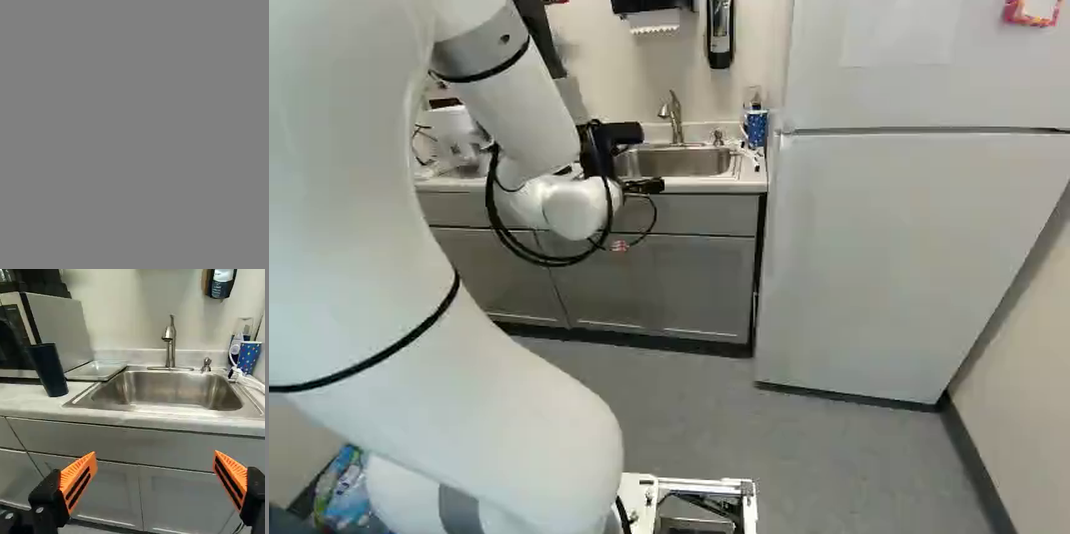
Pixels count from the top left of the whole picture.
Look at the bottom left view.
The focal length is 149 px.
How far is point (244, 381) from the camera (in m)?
0.609
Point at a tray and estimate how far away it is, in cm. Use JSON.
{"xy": [96, 370], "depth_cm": 84.6}
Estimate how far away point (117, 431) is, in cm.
46.4
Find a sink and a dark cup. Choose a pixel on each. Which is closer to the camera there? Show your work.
Sink: at (163, 394), depth ≈ 86.2 cm
Dark cup: at (49, 371), depth ≈ 49.2 cm
Depths: 49.2 < 86.2
Closer: dark cup
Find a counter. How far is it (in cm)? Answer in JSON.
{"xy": [17, 405], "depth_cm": 49.4}
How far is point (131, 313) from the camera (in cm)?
81.5
